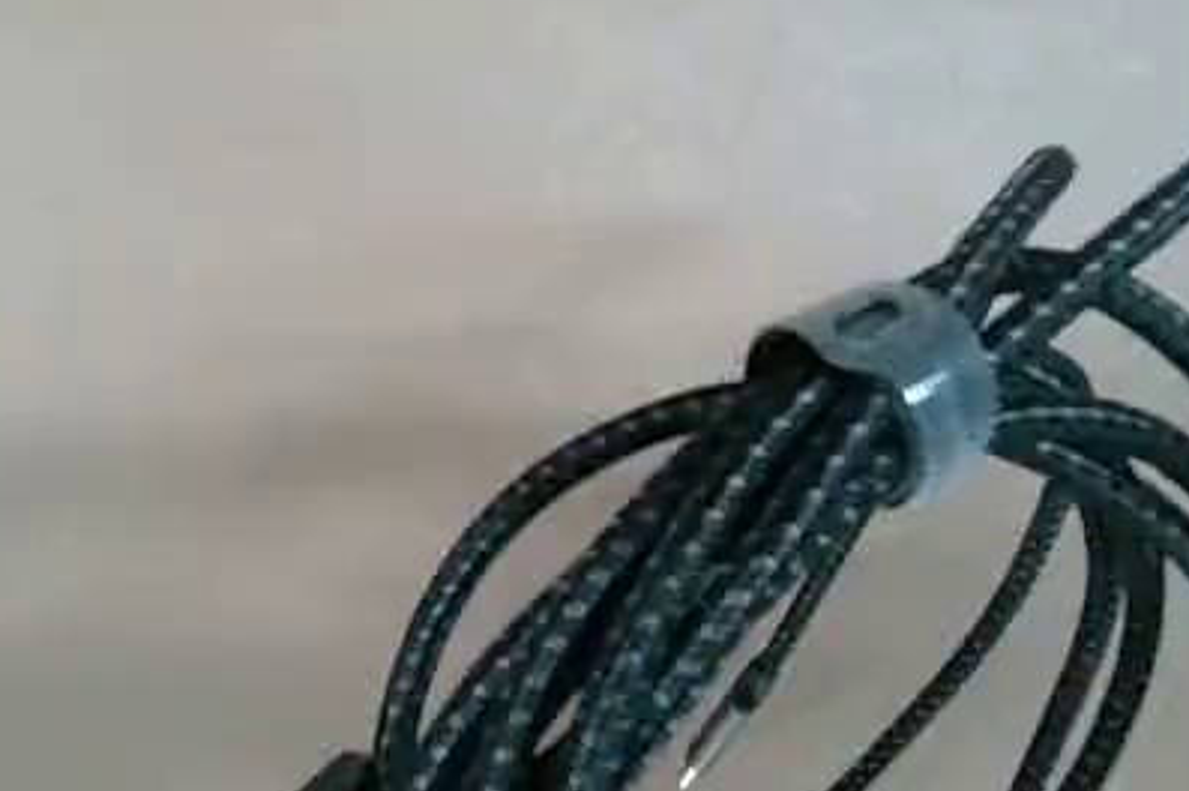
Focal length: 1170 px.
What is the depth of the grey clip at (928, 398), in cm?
13.0
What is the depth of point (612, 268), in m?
0.315
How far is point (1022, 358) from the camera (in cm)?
13.0
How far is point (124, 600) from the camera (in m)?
0.313
